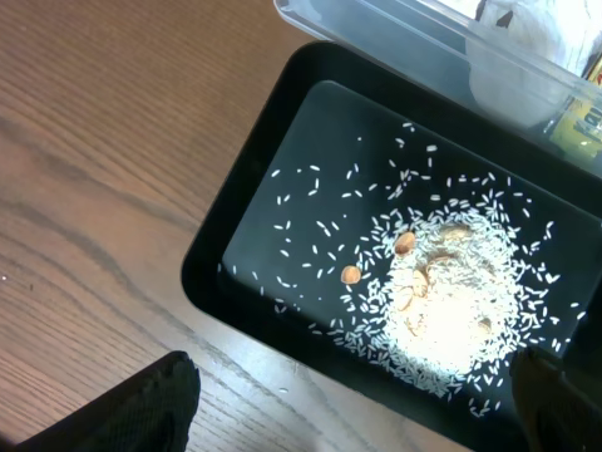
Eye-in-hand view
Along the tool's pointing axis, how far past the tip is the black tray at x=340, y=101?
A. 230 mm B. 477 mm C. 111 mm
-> A
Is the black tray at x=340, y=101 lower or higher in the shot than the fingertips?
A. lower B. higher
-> B
